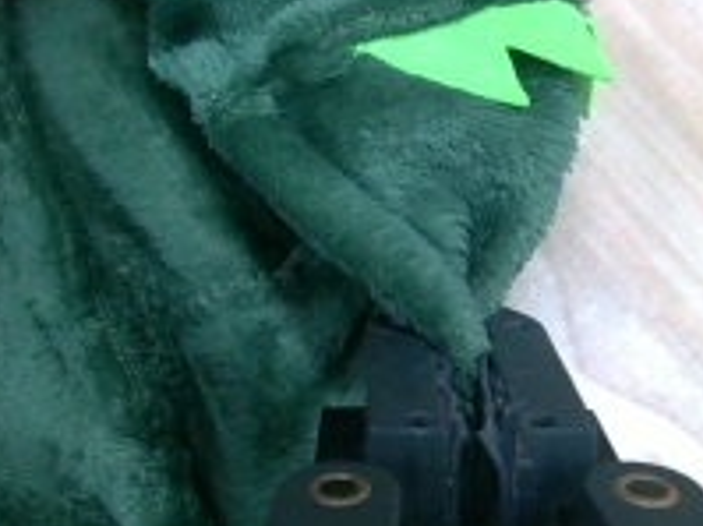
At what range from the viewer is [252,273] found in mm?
114

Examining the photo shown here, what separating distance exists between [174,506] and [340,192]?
4.6cm

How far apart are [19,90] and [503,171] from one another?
0.07 metres

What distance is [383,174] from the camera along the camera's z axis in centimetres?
9.4

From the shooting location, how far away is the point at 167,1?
4.05 inches

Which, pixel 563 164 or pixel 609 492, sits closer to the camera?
pixel 609 492

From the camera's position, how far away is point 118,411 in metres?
0.10

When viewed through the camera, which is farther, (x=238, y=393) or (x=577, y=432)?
(x=238, y=393)

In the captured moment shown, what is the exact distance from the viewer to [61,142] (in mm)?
116

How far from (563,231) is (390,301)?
0.07 meters

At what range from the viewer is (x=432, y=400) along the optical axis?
8.1cm

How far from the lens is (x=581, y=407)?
0.254 ft

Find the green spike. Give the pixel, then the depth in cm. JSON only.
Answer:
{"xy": [492, 58], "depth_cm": 9.7}

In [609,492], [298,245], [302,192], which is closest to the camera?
[609,492]

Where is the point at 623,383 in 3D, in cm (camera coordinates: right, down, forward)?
(5.1, 2.2, 14.0)

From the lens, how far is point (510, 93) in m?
0.10

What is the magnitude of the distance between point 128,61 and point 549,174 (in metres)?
0.06

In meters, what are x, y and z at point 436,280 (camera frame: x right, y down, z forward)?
(0.010, 0.002, 0.089)
